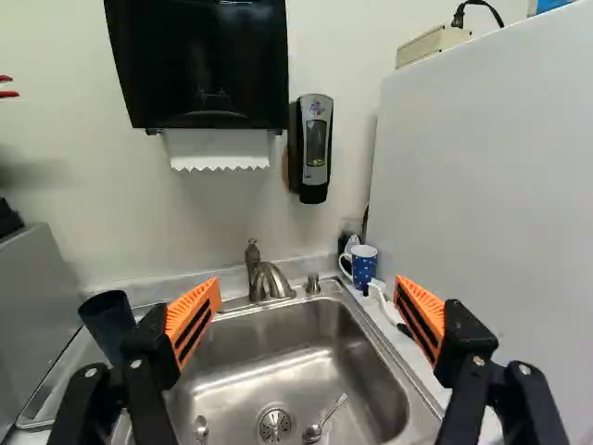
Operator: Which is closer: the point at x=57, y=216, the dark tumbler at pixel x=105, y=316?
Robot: The dark tumbler at pixel x=105, y=316.
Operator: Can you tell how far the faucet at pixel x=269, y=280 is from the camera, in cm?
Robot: 52.2 centimetres.
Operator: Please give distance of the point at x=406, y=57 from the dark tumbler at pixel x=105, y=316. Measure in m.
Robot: 0.922 metres.
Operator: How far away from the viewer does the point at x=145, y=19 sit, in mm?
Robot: 334 millimetres.
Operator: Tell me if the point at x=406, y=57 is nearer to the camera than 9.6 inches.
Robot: No.
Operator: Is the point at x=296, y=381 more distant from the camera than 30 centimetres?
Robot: Yes.
